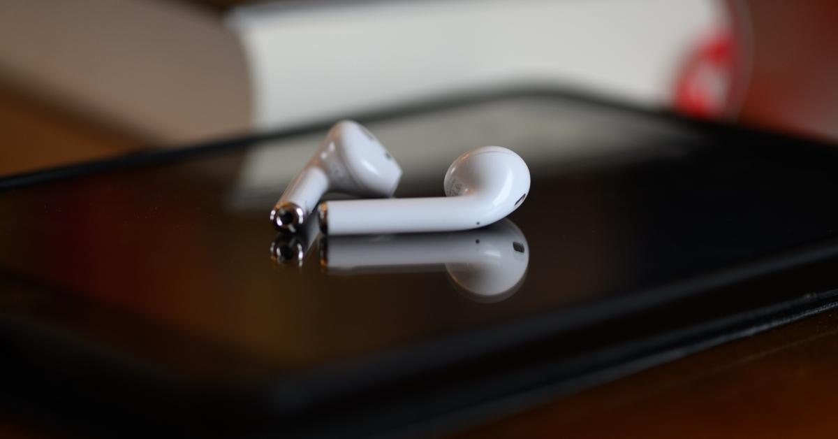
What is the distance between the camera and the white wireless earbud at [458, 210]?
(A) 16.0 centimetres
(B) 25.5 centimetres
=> B
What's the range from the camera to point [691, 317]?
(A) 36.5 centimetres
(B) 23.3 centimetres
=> B
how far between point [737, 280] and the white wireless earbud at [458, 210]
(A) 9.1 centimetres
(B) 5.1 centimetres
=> B
